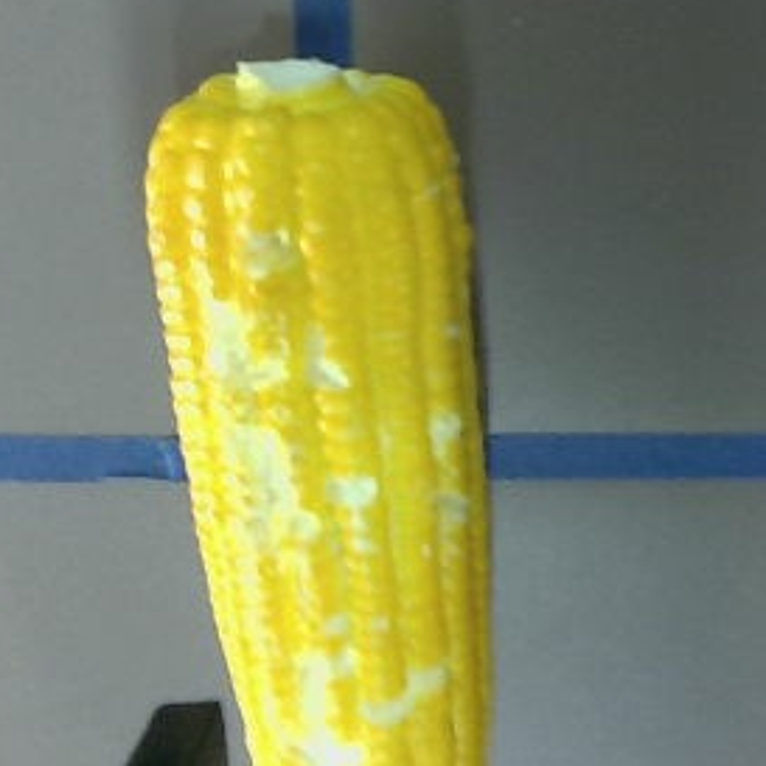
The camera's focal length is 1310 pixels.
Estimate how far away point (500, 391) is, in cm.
27.5
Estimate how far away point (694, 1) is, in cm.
25.1
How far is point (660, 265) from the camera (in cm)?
26.7
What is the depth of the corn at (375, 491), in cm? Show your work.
Actual span ≈ 5.2 cm
Edge pixels: (191, 505), (487, 483)
Apparent span = √((487 − 191)² + (505 − 483)²) = 297 px
Distance = focal length × actual span / apparent span = 1310 × 5.2 / 297 = 22.9 cm
